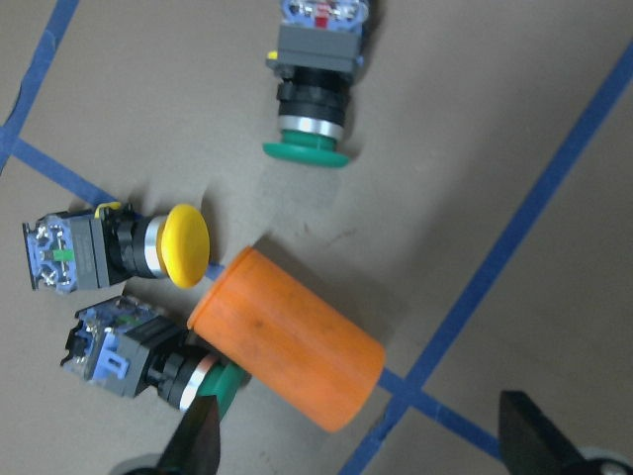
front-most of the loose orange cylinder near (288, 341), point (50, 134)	the loose orange cylinder near (288, 341)
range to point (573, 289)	22.1 cm
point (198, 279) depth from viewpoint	21.6 cm
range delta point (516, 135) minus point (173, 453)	9.9 cm
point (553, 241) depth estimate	21.8 cm
